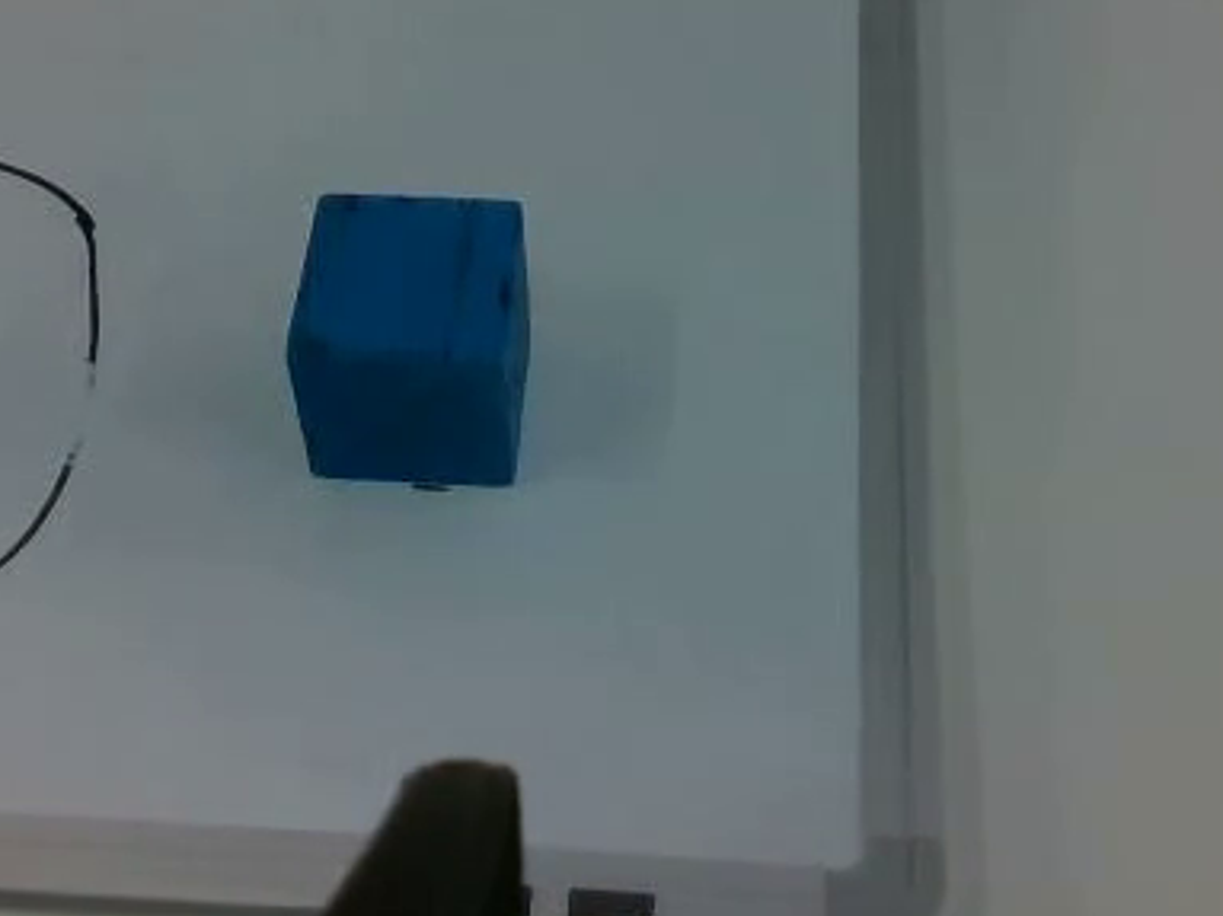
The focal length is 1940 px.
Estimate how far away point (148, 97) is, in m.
0.57
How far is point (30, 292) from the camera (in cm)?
51.8
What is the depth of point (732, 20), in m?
0.58
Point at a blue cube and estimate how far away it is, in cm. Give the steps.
Pixel: (410, 304)
Edges: (408, 199), (408, 483)
Span in the image = 483 - 199 = 284 px
Real span: about 6.9 cm
Depth = focal length * real span / span in the image = 1940 * 6.9 / 284 = 47.1 cm
